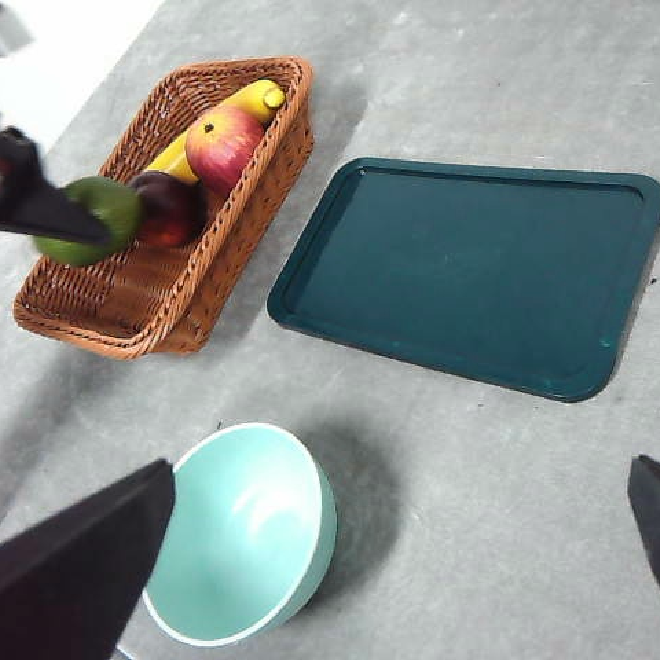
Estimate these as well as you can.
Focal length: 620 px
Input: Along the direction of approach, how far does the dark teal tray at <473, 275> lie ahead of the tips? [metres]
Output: 0.308
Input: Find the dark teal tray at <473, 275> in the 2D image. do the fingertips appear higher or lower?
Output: lower
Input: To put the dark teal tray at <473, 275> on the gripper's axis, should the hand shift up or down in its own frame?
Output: down
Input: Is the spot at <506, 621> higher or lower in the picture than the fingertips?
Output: lower
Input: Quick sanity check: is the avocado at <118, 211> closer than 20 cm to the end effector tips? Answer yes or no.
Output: no
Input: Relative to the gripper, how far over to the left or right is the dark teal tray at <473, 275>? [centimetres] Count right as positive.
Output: 5.0
